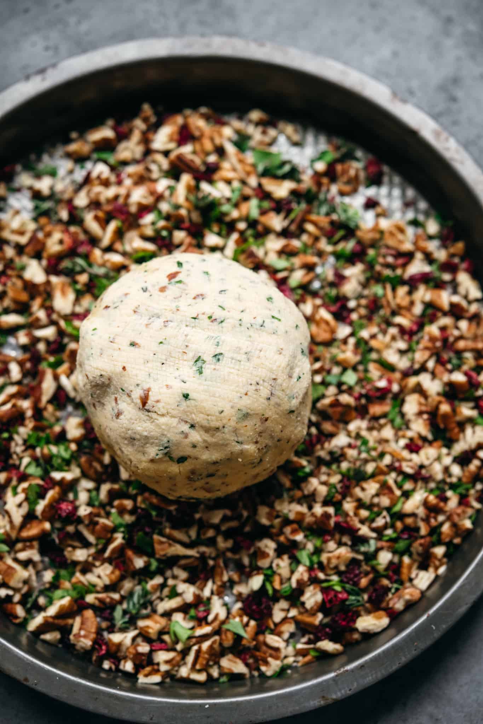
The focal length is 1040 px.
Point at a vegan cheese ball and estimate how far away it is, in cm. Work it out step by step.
Position in the image: (195, 375)
Endpoints: (141, 266), (251, 484)
Apparent span = sqrt((251 - 141)**2 + (484 - 266)**2) = 244 px
Physical span ~ 9.3 cm
Distance from the camera = focal length * physical span / apparent span = 1040 * 9.3 / 244 = 39.6 cm
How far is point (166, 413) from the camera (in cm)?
38.8
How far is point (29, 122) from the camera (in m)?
0.48
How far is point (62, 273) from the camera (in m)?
0.47
